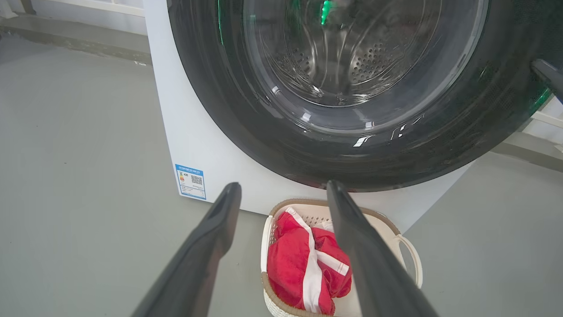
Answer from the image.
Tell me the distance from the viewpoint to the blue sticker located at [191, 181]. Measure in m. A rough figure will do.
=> Looks like 0.57m.
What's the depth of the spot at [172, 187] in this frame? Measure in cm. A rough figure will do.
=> Estimated at 67cm.
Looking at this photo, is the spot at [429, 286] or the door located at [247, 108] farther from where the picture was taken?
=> That's the spot at [429, 286].
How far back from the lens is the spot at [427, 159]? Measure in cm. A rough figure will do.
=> It's about 36cm away.
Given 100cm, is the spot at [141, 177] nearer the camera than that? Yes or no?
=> yes
